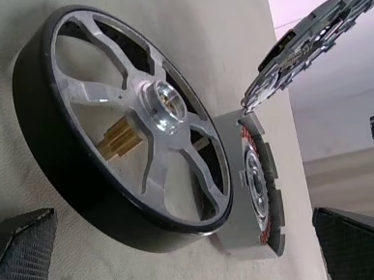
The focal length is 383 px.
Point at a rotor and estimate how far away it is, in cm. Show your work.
Position in the image: (166, 151)
Edge pixels: (37, 32), (204, 236)
Span in the image = sqrt((204 - 37)^2 + (236 - 32)^2) = 264 px
Actual span: about 7.9 cm
Distance from the camera = focal length * actual span / span in the image = 383 * 7.9 / 264 = 11.5 cm
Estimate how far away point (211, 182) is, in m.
0.15
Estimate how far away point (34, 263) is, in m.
0.09
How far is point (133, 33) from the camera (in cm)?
14.1
